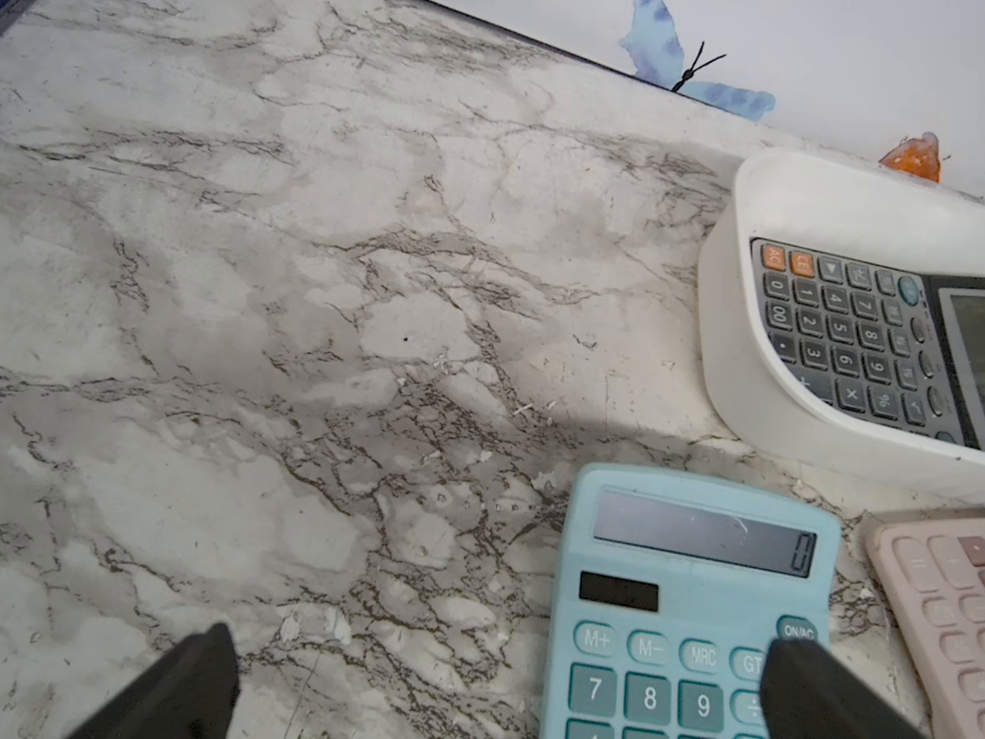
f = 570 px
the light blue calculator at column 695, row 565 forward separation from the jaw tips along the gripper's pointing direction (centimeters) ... 10.8
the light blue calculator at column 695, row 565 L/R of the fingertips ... right
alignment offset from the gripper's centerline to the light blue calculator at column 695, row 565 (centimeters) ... 8.2 right / 9.6 down
